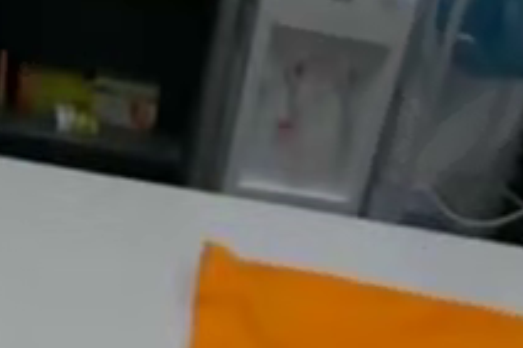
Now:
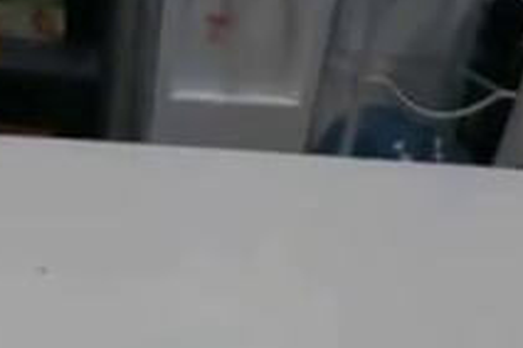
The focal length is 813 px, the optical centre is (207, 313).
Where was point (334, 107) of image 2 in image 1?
[380, 209]
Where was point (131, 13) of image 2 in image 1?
[212, 113]
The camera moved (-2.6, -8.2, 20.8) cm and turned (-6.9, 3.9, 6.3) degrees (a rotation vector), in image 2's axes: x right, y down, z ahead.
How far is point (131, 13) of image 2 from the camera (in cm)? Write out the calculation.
In image 1: (212, 113)
Lens distortion: small
With the camera's turn undone = (212, 113) rotated by (6.9, -3.9, -6.3) degrees = (127, 9)
Shift in x = 127 - 131 = -4 px, too small to triangulate
Depth by eye ~ 143.8 cm
